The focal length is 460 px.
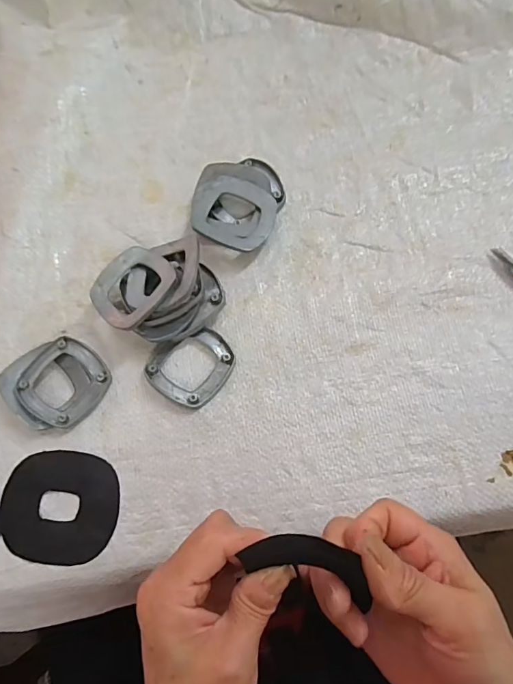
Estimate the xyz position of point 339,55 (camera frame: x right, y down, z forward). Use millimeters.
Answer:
(72, -247, 467)

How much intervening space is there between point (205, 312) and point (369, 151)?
20.2cm

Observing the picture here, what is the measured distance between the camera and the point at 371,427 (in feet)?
1.083

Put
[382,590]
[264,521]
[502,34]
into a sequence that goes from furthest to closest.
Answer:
[502,34], [264,521], [382,590]

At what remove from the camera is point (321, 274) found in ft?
1.245

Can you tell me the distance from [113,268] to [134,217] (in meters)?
0.064

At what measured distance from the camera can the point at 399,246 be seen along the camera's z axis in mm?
389

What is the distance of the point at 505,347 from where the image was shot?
354 mm

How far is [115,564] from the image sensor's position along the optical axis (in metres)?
0.291

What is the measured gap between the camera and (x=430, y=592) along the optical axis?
0.614 ft

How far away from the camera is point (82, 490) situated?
1.007 ft

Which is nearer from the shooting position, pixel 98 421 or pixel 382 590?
pixel 382 590

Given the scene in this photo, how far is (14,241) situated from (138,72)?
0.648ft

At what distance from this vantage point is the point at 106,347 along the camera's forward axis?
354 mm

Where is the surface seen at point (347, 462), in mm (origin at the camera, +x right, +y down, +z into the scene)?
(64, 88, 319)

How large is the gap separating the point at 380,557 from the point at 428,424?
0.162 meters

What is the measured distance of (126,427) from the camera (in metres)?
0.328

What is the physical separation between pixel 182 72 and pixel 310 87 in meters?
0.116

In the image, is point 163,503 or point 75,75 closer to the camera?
point 163,503

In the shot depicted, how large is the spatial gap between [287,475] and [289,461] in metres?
0.010

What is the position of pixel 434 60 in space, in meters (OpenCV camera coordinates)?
(0.156, -0.240, 0.464)

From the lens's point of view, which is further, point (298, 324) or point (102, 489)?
point (298, 324)

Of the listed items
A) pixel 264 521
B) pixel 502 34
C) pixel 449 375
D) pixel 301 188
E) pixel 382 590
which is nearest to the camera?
pixel 382 590
